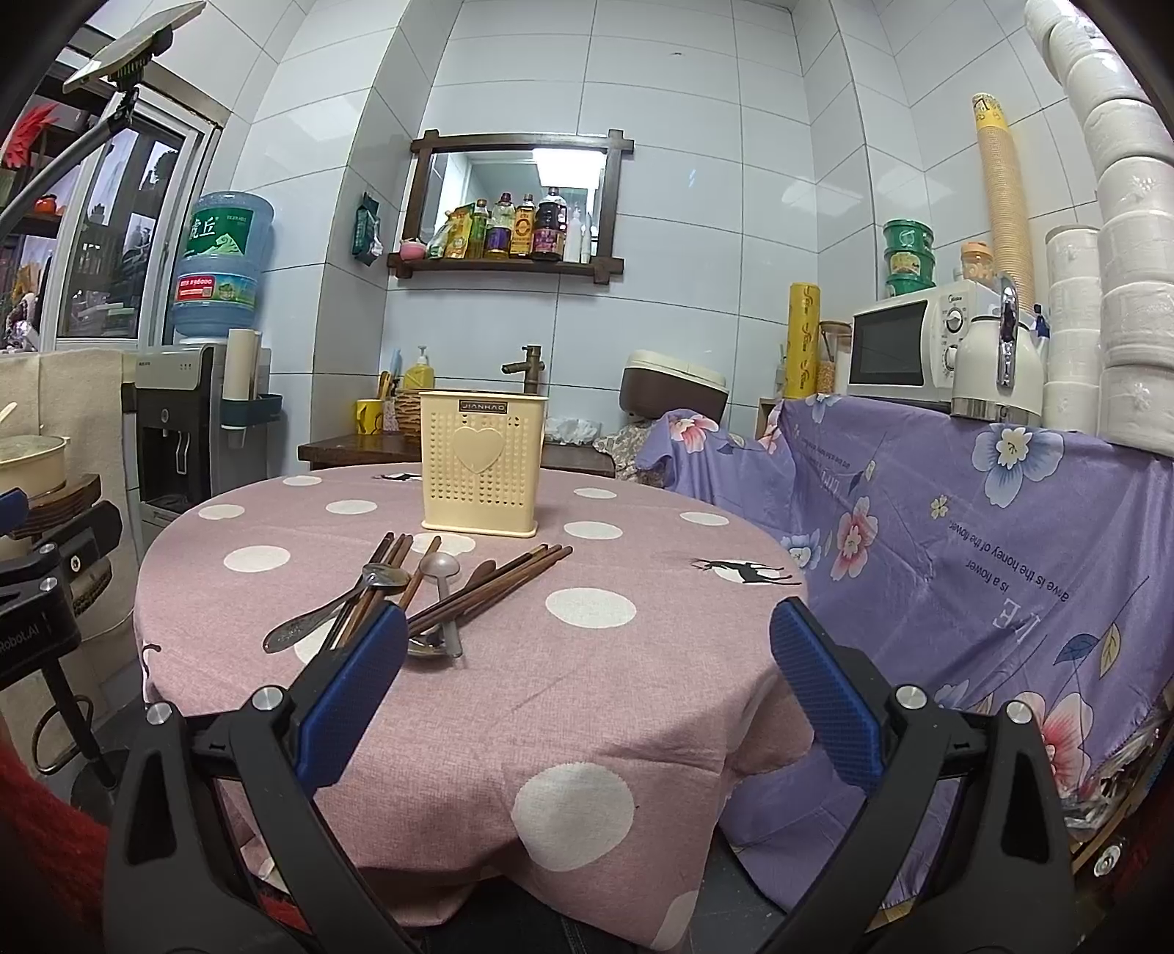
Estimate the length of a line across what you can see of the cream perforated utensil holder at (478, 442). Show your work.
Real size: about 13.3 cm
Edge pixels: (421, 458), (539, 467)
Size in the image = sqrt((539 - 421)^2 + (467 - 458)^2) = 118 px
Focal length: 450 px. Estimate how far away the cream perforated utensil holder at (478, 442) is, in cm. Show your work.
Distance = focal length * real size / size in the image = 450 * 13.3 / 118 = 50.7 cm
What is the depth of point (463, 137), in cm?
120.0
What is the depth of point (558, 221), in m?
1.21
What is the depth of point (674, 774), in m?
0.20
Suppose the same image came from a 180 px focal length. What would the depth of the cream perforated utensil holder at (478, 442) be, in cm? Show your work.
Distance = focal length * real size / size in the image = 180 * 13.3 / 118 = 20.3 cm
